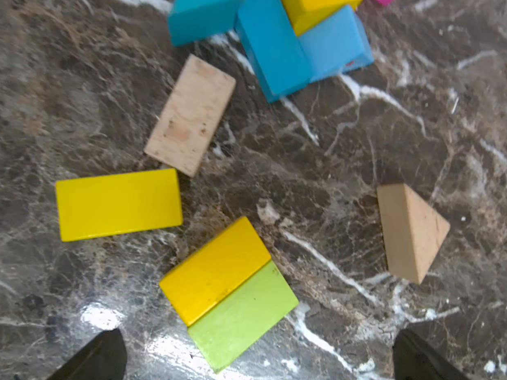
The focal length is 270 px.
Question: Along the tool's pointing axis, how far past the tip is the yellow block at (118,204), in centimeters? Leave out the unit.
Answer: 6.5

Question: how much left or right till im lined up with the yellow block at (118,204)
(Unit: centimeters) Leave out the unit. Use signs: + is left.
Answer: +7.3

